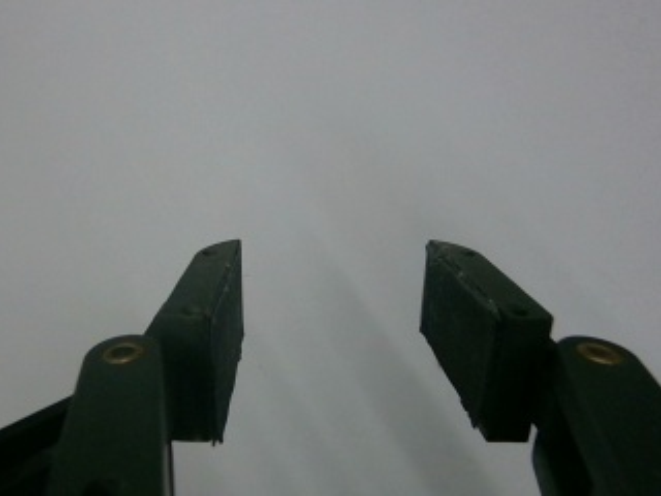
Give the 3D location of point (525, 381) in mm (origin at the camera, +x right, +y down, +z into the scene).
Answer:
(31, 21, 74)

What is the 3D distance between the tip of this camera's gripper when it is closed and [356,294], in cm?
9.4

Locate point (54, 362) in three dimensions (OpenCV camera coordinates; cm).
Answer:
(-12.5, 5.2, 19.3)

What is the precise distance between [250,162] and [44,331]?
0.421ft

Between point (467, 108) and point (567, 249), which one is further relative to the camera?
point (467, 108)

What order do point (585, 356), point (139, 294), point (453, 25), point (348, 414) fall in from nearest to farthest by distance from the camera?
point (585, 356)
point (348, 414)
point (139, 294)
point (453, 25)

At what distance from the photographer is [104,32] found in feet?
0.889

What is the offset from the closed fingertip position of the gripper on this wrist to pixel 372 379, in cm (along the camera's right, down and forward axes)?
(1.7, 4.9, 7.8)

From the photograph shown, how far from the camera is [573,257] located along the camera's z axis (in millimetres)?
210

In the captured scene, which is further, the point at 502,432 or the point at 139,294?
the point at 139,294

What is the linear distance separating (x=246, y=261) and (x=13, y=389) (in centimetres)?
11.8

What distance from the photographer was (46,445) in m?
0.061

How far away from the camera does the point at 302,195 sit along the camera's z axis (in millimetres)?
225

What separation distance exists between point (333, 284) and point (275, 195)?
5.5cm

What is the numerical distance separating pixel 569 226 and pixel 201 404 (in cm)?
19.8

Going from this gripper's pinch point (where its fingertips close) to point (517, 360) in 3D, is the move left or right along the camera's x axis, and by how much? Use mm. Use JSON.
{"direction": "right", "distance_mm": 29}

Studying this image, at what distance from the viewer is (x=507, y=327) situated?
0.071 meters

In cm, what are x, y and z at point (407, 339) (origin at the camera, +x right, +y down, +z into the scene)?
(3.3, 4.0, 19.7)

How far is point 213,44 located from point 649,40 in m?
0.245

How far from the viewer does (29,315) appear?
0.660 feet

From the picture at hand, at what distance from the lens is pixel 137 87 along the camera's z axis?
25.3 cm

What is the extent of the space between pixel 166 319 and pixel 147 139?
0.196 m

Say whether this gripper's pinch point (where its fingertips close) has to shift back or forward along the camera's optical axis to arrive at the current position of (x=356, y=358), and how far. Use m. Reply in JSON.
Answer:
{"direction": "forward", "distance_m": 0.081}

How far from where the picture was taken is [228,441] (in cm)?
18.1

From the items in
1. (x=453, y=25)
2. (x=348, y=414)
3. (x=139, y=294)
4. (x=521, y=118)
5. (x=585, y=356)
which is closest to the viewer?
(x=585, y=356)

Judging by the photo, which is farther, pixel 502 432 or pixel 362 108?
pixel 362 108

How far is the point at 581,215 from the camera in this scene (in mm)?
218
